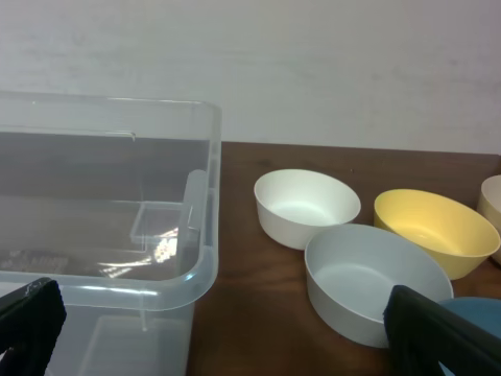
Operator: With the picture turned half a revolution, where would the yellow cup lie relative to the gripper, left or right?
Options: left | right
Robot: left
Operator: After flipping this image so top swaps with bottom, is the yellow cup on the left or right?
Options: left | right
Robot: right
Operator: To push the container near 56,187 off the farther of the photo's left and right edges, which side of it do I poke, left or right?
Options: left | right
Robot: left
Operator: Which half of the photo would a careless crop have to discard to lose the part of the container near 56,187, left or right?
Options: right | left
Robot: left
